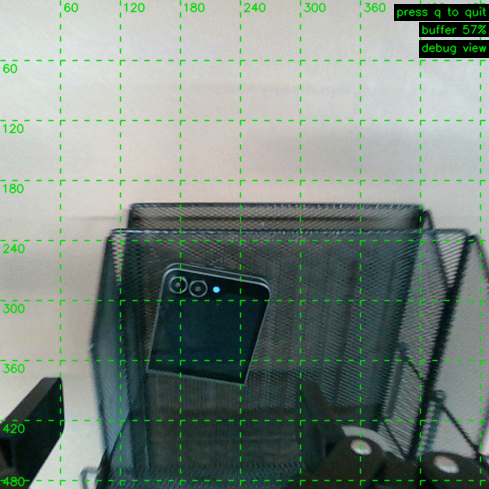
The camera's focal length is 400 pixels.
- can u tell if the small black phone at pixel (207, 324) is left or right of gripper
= right
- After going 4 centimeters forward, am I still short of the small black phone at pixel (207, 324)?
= Yes
